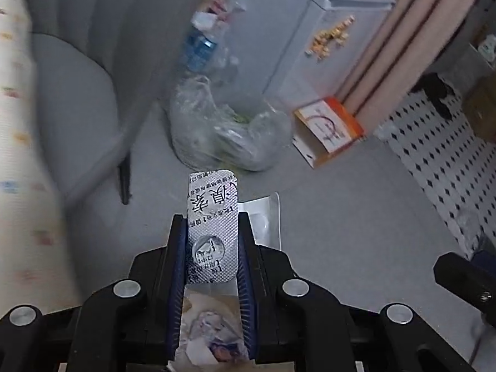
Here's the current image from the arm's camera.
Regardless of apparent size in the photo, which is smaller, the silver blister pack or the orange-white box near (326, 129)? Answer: silver blister pack
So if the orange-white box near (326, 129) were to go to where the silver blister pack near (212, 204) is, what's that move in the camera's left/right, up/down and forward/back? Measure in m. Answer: left 0.43 / down 0.05 / back 1.09
